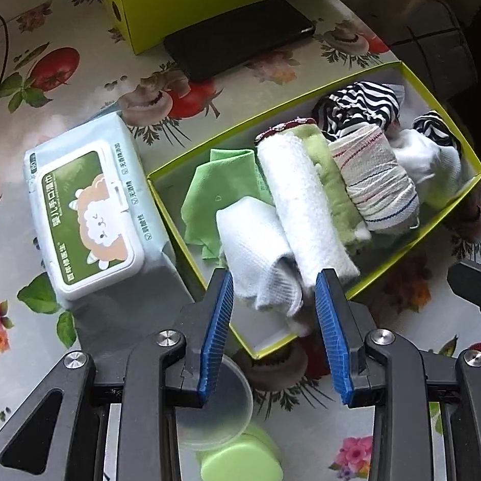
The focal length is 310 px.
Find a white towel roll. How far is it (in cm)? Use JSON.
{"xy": [304, 208], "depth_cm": 18.5}
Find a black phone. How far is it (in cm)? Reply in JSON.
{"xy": [238, 35], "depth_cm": 30.7}
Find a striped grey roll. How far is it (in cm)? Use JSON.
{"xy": [376, 183], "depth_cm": 20.6}
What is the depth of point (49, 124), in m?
0.253
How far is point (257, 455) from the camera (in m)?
0.145
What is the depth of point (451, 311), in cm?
25.3
